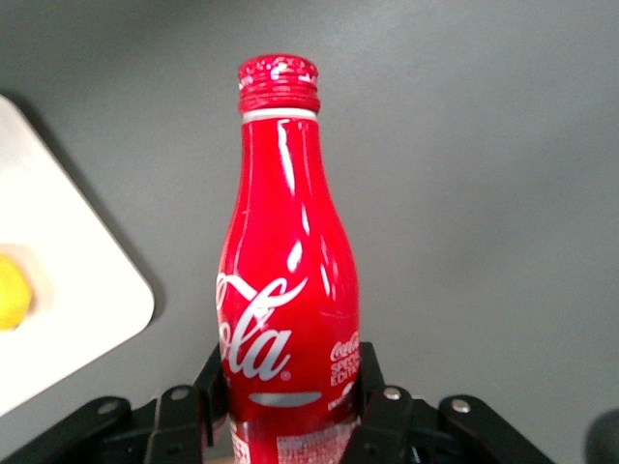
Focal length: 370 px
As the crow flies, point (233, 173) to the bottle at (286, 280) is 282 millimetres.
The estimated depth of the bottle at (286, 280) from the camera is 111 millimetres.
Point (319, 308) and point (38, 339) are 418 millimetres apart.
In this image, the depth of point (123, 224) is roughly 377 millimetres.
The camera depth at point (38, 339) is 394 millimetres.
Of the two, point (233, 173) and point (120, 405), the farther is point (233, 173).
The image puts point (319, 308) at a depth of 113 millimetres.
